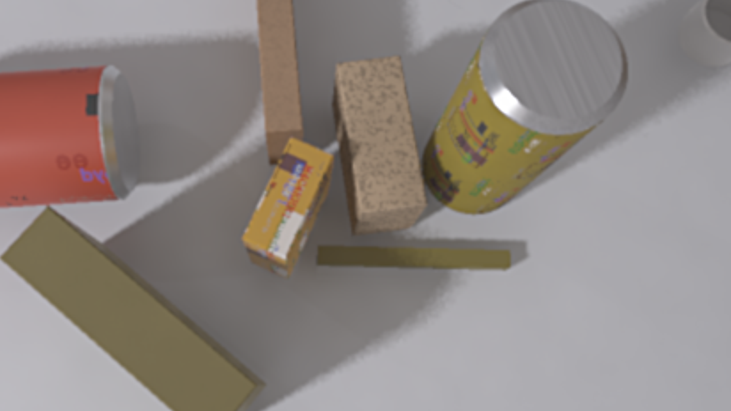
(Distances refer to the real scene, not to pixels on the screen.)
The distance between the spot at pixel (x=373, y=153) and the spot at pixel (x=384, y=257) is 0.06 metres.
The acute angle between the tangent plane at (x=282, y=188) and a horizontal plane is 0°.
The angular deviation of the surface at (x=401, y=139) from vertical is 90°.
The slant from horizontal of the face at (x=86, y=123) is 11°.
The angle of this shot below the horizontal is 75°.
